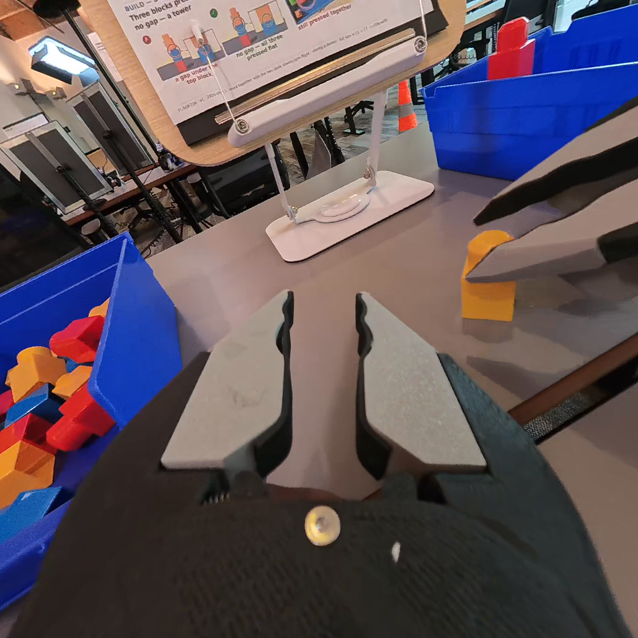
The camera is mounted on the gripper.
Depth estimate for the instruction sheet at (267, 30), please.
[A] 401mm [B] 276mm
[B] 276mm
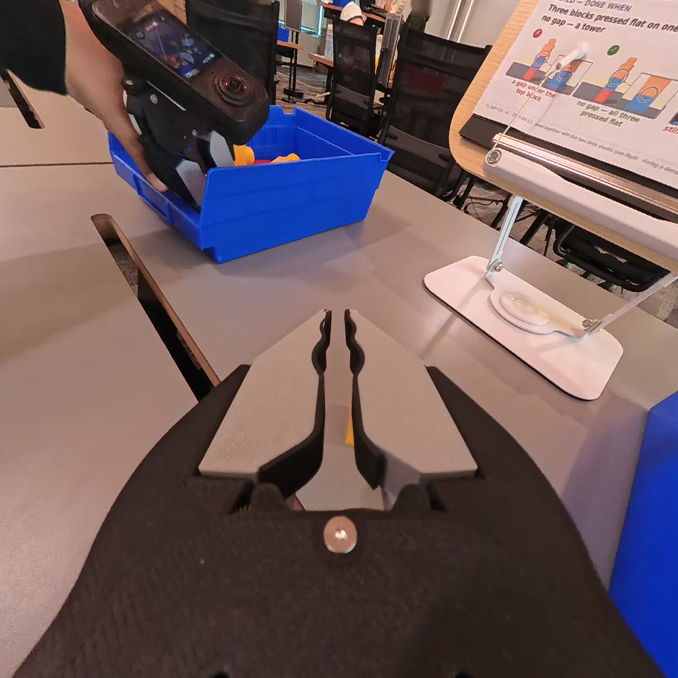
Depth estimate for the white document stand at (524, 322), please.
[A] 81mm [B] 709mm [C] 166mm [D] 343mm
[D] 343mm
